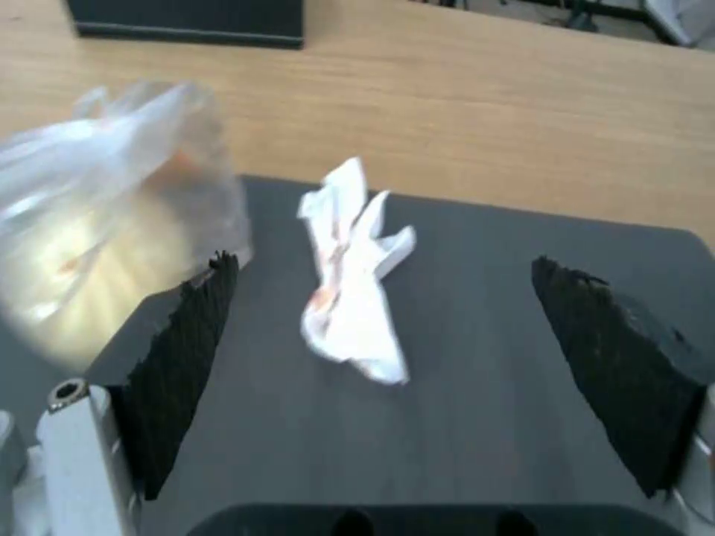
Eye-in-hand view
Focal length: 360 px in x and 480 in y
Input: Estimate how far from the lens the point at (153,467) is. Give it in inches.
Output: 3 in
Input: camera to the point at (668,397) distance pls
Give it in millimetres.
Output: 75 mm
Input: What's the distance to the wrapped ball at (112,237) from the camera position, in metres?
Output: 0.13 m
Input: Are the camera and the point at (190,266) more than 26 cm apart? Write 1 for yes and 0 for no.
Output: 0
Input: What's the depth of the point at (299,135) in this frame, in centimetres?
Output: 28 cm
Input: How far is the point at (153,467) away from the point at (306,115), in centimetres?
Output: 25 cm
